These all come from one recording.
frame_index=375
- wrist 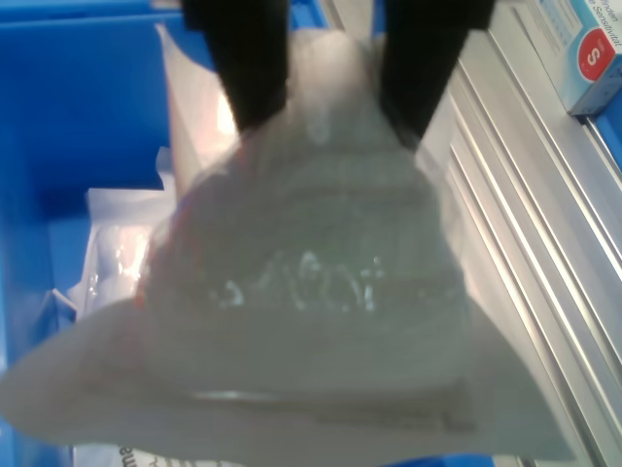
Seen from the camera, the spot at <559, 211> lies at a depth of 404 millimeters.
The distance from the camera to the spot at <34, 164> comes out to 313 millimeters.
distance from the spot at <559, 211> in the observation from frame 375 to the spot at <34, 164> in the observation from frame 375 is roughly 327 millimeters
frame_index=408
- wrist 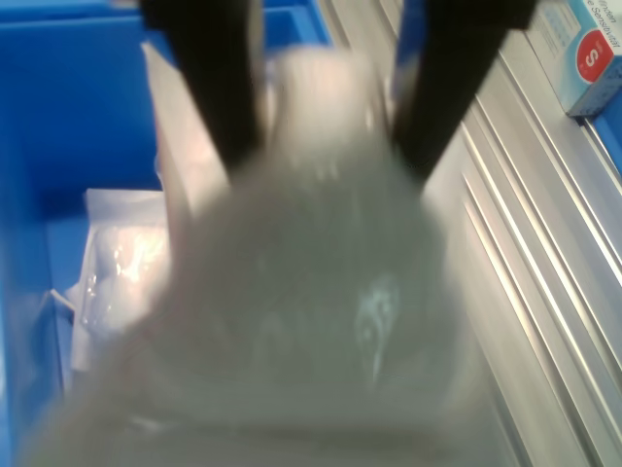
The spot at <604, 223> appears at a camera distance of 408 millimeters.
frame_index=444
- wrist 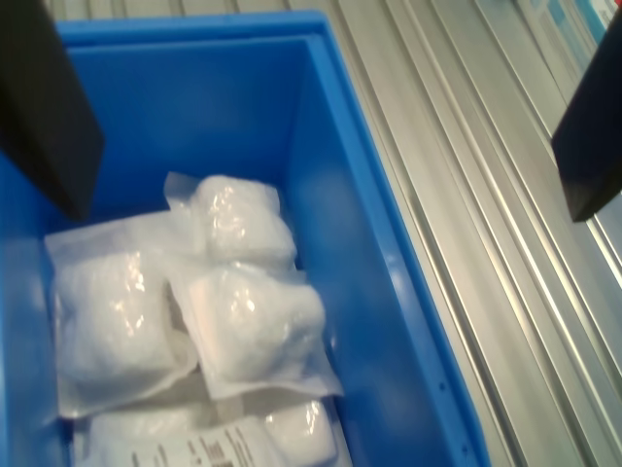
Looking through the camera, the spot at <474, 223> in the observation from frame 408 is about 388 millimeters away.
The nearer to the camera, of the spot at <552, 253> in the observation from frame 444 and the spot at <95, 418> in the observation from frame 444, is the spot at <95, 418> in the observation from frame 444.
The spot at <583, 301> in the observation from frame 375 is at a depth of 372 millimeters.
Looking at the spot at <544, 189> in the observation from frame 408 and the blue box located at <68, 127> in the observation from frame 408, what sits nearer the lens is the blue box located at <68, 127> in the observation from frame 408.
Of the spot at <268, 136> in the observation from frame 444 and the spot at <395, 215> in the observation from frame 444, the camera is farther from the spot at <268, 136> in the observation from frame 444.
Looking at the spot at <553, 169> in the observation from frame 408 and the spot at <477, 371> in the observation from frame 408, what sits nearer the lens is the spot at <477, 371> in the observation from frame 408.
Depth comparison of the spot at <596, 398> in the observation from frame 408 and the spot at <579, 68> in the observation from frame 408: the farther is the spot at <579, 68> in the observation from frame 408.
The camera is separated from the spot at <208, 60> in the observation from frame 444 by 266 millimeters.
